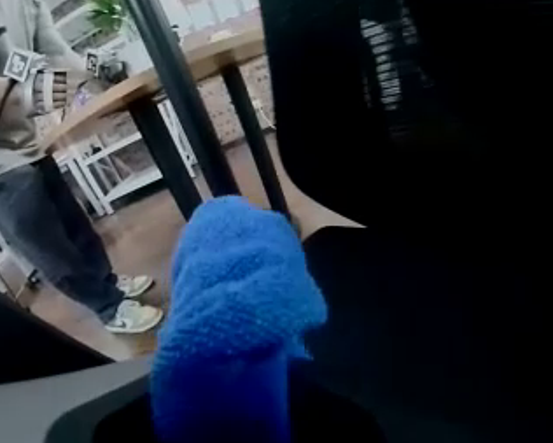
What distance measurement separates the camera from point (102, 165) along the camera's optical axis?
8.097ft

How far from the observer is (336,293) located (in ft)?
0.469

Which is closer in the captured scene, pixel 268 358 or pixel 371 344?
pixel 268 358

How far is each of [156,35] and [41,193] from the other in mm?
630

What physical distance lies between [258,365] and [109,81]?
2.531ft

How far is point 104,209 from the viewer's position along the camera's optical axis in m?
2.298

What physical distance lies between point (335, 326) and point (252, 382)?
68mm

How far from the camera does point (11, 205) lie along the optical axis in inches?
20.31

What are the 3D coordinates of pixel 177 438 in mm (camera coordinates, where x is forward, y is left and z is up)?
(62, 27, -65)

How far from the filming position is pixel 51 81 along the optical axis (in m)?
0.405

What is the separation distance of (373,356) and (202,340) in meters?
0.079

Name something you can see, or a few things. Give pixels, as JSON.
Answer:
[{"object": "cloth", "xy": [230, 303]}, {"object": "dark backrest", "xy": [501, 41]}]

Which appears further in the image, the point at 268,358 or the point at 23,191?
the point at 23,191

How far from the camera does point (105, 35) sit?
1.959 meters

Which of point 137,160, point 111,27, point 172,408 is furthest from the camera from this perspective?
point 137,160

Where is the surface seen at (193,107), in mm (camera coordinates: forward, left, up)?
(362, 119, 171)

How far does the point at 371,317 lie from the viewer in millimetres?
124

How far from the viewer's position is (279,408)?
0.222 ft
